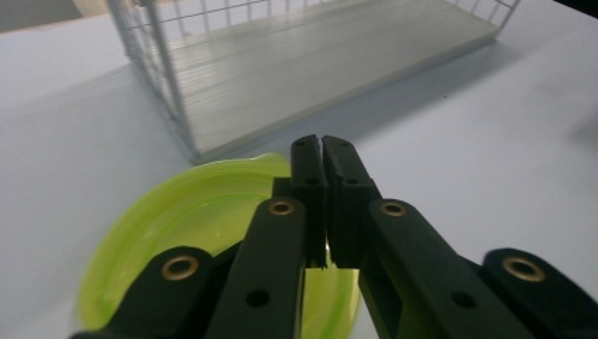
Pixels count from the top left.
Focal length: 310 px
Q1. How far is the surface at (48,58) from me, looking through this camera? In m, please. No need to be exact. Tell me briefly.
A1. 0.29 meters or so.

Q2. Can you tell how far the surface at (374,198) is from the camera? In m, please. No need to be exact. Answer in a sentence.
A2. The camera is 0.08 meters from the surface at (374,198).

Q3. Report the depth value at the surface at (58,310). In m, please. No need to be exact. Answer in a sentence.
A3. Its depth is about 0.16 meters.

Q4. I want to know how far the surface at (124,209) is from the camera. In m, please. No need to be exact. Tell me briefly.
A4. 0.20 meters from the camera.

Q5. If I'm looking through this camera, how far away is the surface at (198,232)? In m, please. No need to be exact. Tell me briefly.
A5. Roughly 0.19 meters.

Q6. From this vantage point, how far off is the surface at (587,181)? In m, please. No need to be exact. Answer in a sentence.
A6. It's about 0.25 meters away.

